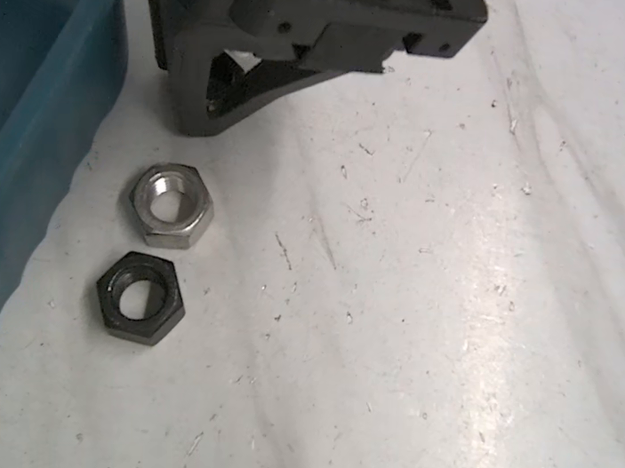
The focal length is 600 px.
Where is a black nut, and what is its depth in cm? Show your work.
Pixel: (140, 267)
Edges: (127, 254), (152, 345)
Apparent span = sqrt((152 - 127)^2 + (345 - 254)^2) = 94 px
Physical span ≈ 2.7 cm
Depth = focal length * physical span / apparent span = 600 * 2.7 / 94 = 17.2 cm
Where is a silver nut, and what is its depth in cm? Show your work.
Pixel: (175, 230)
Edges: (158, 164), (188, 247)
Apparent span = sqrt((188 - 158)^2 + (247 - 164)^2) = 88 px
Physical span ≈ 2.7 cm
Depth = focal length * physical span / apparent span = 600 * 2.7 / 88 = 18.4 cm
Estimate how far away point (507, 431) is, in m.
0.196
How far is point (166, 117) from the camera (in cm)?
20.9
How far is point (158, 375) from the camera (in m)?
0.181
